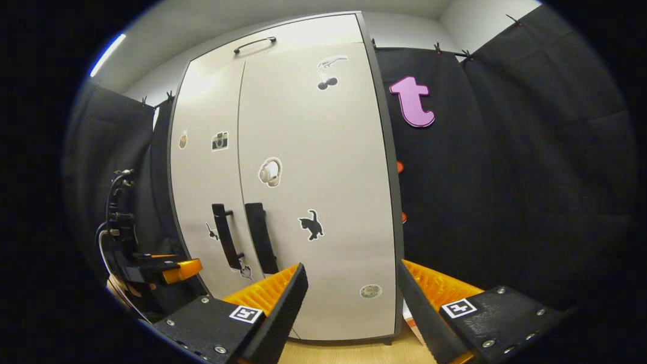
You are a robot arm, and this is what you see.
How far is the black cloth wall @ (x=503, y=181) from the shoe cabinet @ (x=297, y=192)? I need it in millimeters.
1007 millimeters.
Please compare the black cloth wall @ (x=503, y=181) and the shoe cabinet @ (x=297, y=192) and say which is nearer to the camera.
The shoe cabinet.
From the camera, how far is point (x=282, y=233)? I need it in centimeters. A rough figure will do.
37 centimeters.
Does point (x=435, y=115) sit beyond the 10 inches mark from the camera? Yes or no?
Yes.
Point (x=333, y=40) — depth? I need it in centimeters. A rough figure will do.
37 centimeters.
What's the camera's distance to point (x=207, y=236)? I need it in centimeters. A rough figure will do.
42 centimeters.
